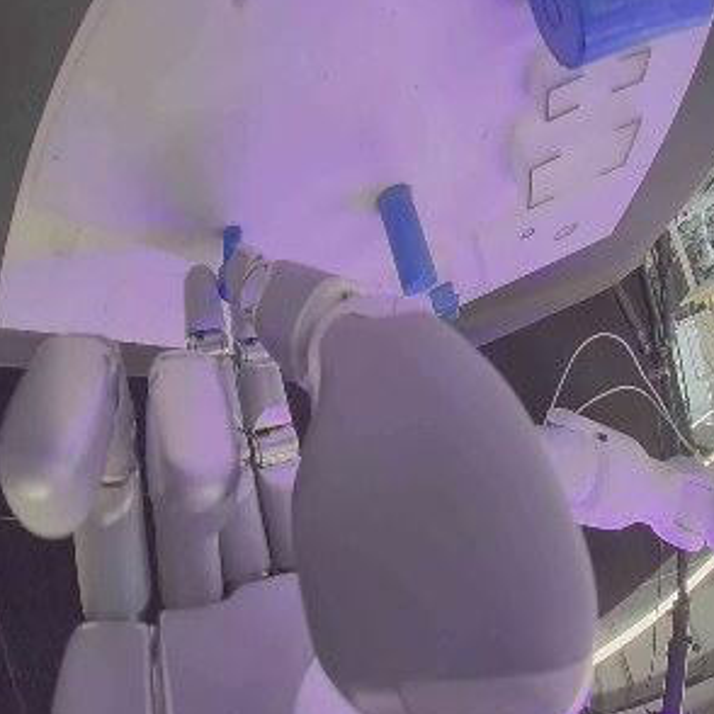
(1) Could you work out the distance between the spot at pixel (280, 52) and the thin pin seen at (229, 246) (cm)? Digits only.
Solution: 6.6
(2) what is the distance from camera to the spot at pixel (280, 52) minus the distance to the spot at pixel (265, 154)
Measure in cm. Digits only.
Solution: -3.3
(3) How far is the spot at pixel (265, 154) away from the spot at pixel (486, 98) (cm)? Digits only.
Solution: 9.5
